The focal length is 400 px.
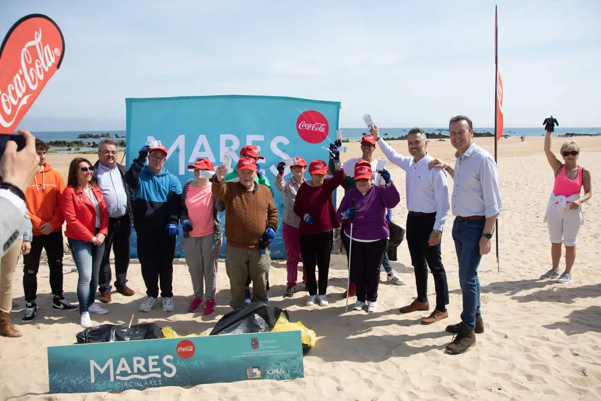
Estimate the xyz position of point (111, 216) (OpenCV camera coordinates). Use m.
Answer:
(-2.20, 0.18, 4.68)

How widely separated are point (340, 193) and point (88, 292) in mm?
9022

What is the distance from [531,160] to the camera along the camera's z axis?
68.6 ft

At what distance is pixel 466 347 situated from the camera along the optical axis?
3670 mm

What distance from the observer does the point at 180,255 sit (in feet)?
21.8

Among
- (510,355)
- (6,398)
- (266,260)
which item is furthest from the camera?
(266,260)

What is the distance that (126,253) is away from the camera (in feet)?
16.4

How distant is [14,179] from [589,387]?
3969mm

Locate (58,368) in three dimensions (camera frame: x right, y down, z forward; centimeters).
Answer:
(-177, 122, 293)

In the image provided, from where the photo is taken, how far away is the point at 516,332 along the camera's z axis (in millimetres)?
4012

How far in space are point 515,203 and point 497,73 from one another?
618 cm

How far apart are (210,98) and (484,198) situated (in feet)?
14.5

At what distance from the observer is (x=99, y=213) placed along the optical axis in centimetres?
443

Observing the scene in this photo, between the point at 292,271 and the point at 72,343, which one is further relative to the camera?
the point at 292,271

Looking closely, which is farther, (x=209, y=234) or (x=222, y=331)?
(x=209, y=234)

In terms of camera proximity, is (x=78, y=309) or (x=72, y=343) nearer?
(x=72, y=343)

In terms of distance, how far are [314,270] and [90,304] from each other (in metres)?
2.58

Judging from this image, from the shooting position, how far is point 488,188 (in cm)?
347

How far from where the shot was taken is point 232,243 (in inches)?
170

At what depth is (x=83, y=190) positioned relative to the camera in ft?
14.2

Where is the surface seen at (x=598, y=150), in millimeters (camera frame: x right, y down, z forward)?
(20839, -3522, 28109)

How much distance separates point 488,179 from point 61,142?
55.7m

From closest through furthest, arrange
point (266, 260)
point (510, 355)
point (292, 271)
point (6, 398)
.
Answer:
point (6, 398)
point (510, 355)
point (266, 260)
point (292, 271)
